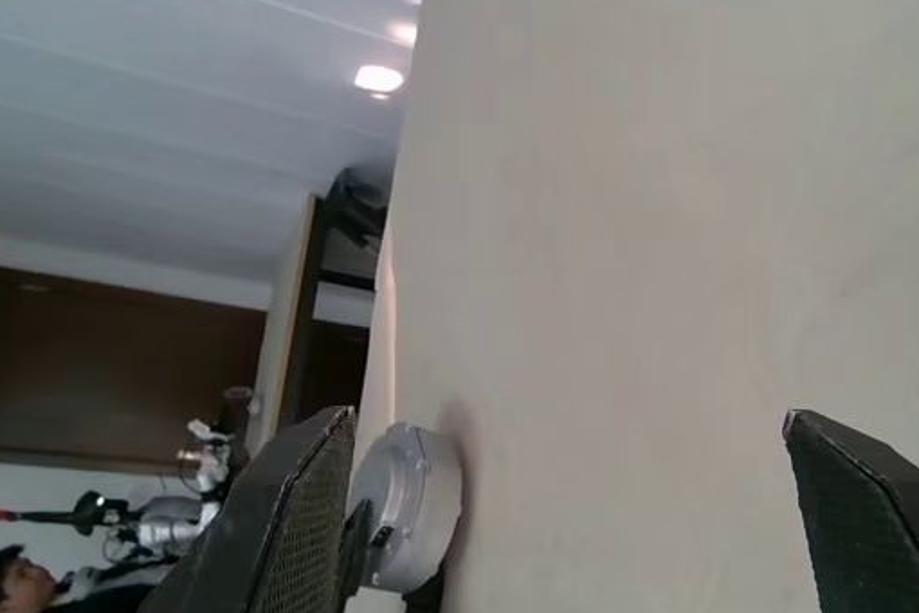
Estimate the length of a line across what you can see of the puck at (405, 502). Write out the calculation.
True size ≈ 9.8 cm
Edge pixels: (386, 589), (422, 427)
Apparent size = √((422 - 386)² + (589 - 427)²) = 166 px
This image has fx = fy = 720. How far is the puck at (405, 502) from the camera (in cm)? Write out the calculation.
Distance = focal length × true size / apparent size = 720 × 9.8 / 166 = 42.5 cm
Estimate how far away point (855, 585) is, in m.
0.084
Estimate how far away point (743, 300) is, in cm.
24.4
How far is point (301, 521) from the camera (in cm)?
8.1
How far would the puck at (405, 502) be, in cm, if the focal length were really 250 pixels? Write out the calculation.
Distance = focal length × true size / apparent size = 250 × 9.8 / 166 = 14.8 cm
